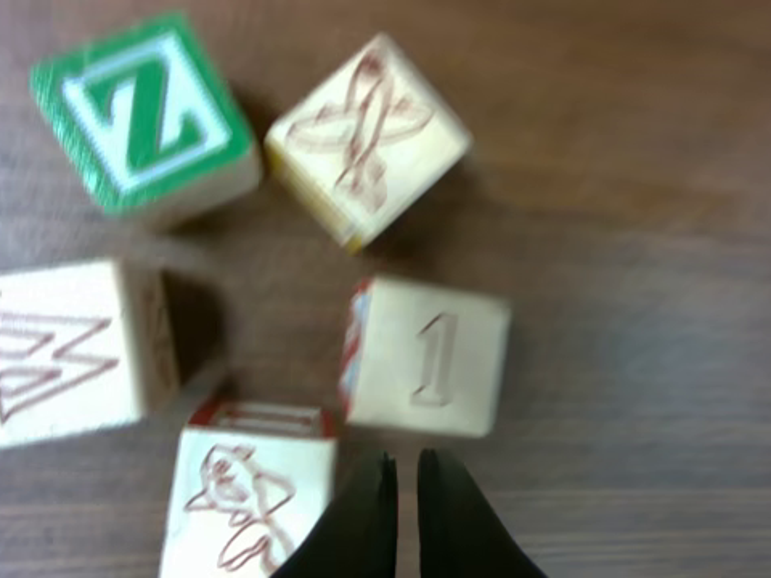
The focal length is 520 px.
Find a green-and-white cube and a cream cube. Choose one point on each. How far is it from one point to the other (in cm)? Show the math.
Green-and-white cube: at (150, 127), depth ≈ 9.6 cm
Cream cube: at (61, 329), depth ≈ 9.3 cm
Offset in the image plane ≈ 4.0 cm
Depth offset = 9.6 − 9.3 = 0.3 cm
Distance = √(offset in the image plane² + depth offset²) = √(4.0² + 0.3²) = 4.0 cm
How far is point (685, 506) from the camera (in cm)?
15.6
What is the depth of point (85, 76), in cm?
9.4
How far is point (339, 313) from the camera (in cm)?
13.4
